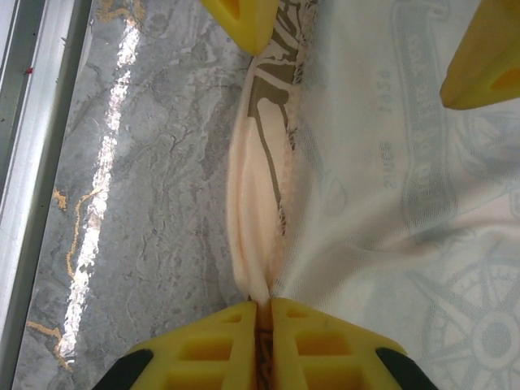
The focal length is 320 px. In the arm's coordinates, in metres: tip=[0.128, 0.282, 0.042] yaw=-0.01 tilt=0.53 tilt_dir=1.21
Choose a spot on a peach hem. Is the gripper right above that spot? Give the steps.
Peach hem: at (256, 236)
Spot straight below the gripper: (249, 292)
Error right in the picture ≈ 0.001 m
Error up in the picture ≈ 0.022 m
Picture right, in the arm's axes = (cos(yaw), sin(yaw)) = (cos(-0.01), sin(-0.01)) = (1.000, -0.010)
Picture up, in the arm's axes = (-sin(yaw), cos(yaw)) = (0.010, 1.000)
Move = error right × picture right + error up × picture up = 0.001 × (1.000, -0.010) + 0.022 × (0.010, 1.000) = (0.001, 0.022) m
New position = tip + move = (0.128, 0.282) + (0.001, 0.022) = (0.129, 0.304) m
Length of the move = √(0.001² + 0.022²) = 0.022 m
Lined up (within 0.02 m)? 0.022 ≥ 0.02, so no
